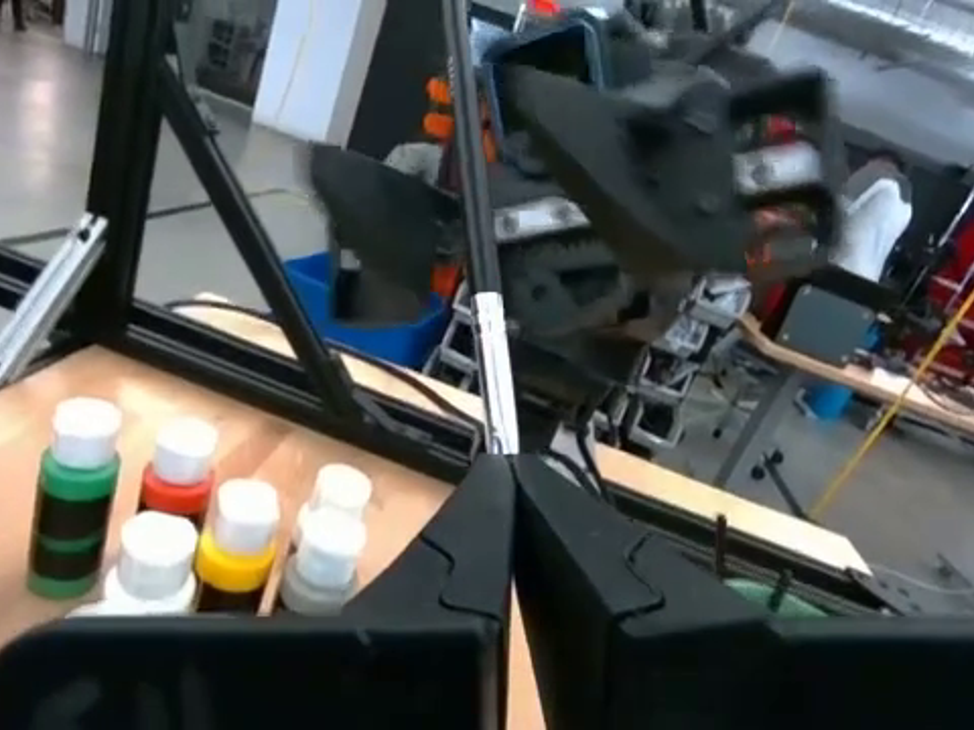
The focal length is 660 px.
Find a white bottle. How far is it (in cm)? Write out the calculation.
Location: (151, 580)
Endpoints: (120, 556), (191, 571)
Apparent size = √((191 − 120)² + (571 − 556)²) = 73 px
Physical size ≈ 2.6 cm
Depth = focal length × physical size ÷ apparent size = 660 × 2.6 ÷ 73 = 23.5 cm
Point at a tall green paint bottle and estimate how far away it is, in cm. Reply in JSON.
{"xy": [80, 459], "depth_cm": 29.2}
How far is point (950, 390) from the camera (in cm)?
217.4
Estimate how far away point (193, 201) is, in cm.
353.3
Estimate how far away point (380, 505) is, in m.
0.473
